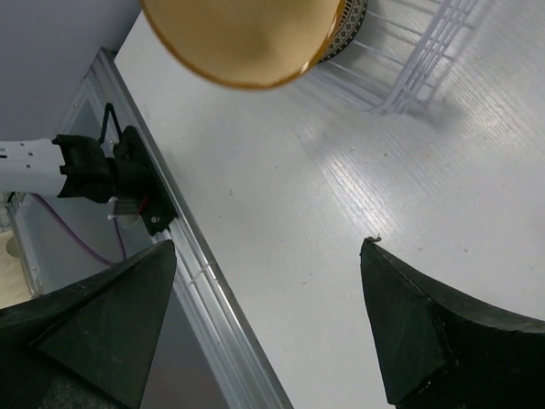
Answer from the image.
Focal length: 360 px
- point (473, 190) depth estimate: 0.332 m
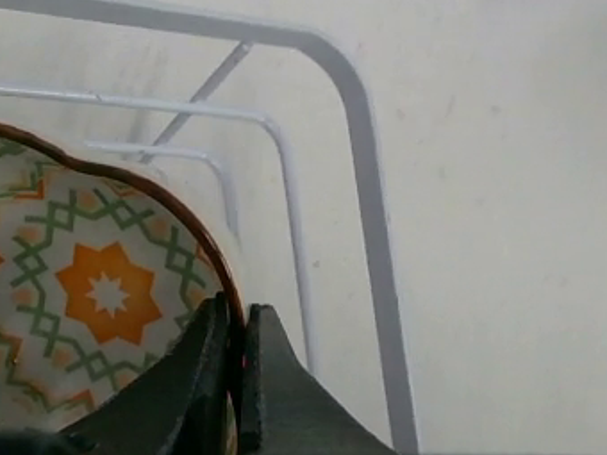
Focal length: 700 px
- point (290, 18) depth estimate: 0.345 m
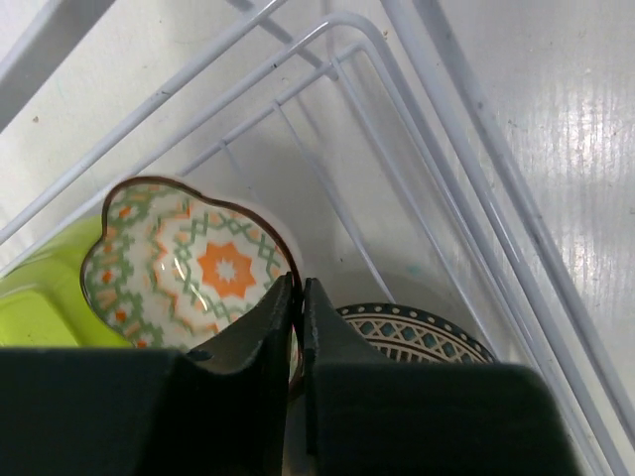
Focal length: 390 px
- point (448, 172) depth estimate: 0.171 m
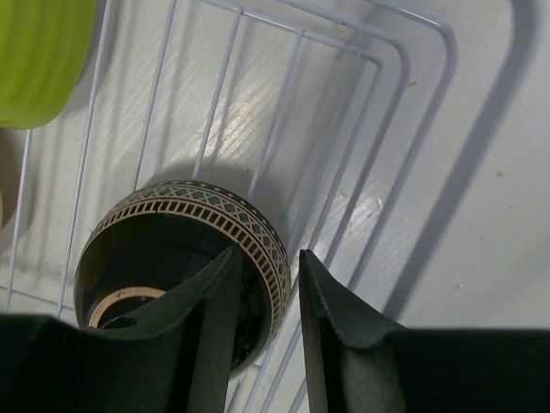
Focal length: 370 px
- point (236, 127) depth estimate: 0.212 m
